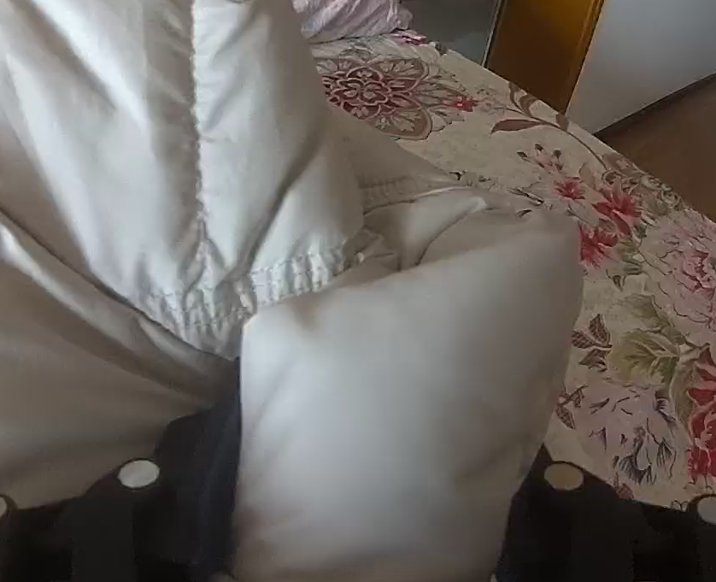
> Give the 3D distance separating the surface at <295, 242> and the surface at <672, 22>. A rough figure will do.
229 cm
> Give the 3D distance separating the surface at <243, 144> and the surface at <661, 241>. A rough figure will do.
34 cm
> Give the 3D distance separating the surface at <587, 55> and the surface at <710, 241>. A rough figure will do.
125 cm
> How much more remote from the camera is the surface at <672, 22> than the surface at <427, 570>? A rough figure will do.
159 cm
